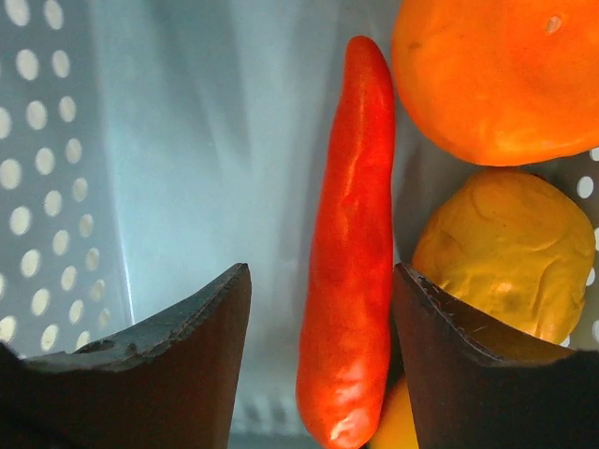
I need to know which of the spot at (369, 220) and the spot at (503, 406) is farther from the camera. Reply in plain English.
Measured from the camera, the farther of the spot at (369, 220) and the spot at (503, 406) is the spot at (369, 220).
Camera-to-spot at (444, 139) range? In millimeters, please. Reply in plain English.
The distance between the lens and the spot at (444, 139) is 124 millimeters.
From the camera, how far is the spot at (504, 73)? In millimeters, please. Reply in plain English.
The z-distance from the camera to the spot at (504, 73) is 104 millimeters.
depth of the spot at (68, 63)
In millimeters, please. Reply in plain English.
Relative to the camera, the spot at (68, 63) sits at a depth of 147 millimeters.
